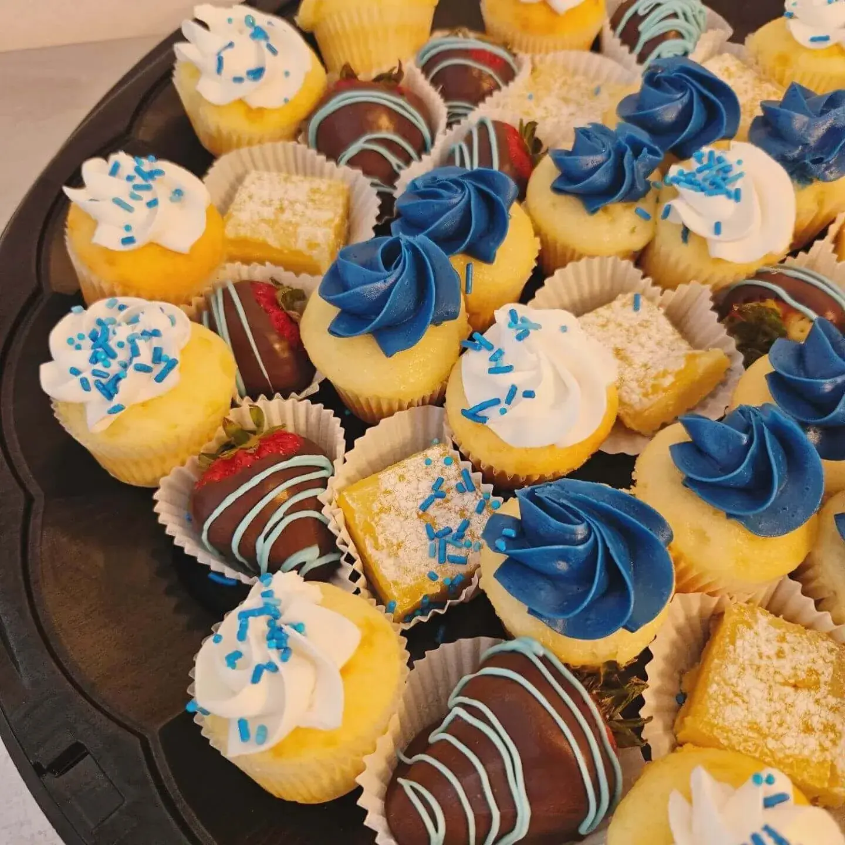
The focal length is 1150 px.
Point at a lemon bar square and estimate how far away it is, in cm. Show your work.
Pixel: (418, 530)
Edge pixels: (405, 619), (429, 447)
Apparent size = sqrt((429 - 405)^2 + (619 - 447)^2) = 174 px
Real size ≈ 4.2 cm
Distance from the camera = focal length * real size / apparent size = 1150 * 4.2 / 174 = 27.8 cm
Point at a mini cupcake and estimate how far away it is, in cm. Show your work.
Pixel: (299, 687)
Edge pixels: (276, 795), (323, 584)
Apparent size = sqrt((323 - 276)^2 + (795 - 584)^2) = 216 px
Real size ≈ 4.5 cm
Distance from the camera = focal length * real size / apparent size = 1150 * 4.5 / 216 = 24.0 cm
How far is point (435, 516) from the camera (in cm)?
28.1
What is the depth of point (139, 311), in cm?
28.6
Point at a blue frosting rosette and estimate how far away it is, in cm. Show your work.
Pixel: (585, 558)
Edge pixels: (489, 522), (671, 590)
Apparent size = sqrt((671 - 489)^2 + (590 - 522)^2) = 194 px
Real size ≈ 4.2 cm
Distance from the camera = focal length * real size / apparent size = 1150 * 4.2 / 194 = 24.9 cm
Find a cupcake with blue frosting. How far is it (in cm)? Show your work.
Pixel: (733, 497)
Edge pixels: (722, 421), (749, 593)
Apparent size = sqrt((749 - 722)^2 + (593 - 421)^2) = 174 px
Real size ≈ 3.9 cm
Distance from the camera = focal length * real size / apparent size = 1150 * 3.9 / 174 = 25.8 cm
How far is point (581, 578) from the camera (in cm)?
24.7
